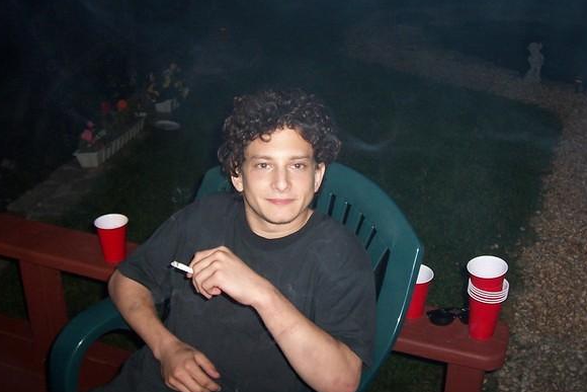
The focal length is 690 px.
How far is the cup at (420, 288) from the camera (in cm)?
180.2
